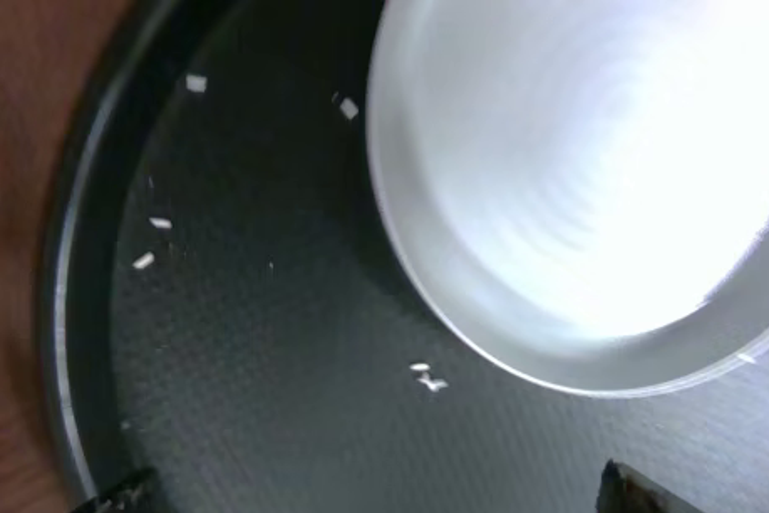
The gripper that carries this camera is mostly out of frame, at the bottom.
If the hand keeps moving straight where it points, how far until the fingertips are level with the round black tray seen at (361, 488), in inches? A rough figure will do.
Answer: I'd say 3 in.
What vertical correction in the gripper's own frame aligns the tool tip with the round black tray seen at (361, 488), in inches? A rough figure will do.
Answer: The gripper should go 3 in down.
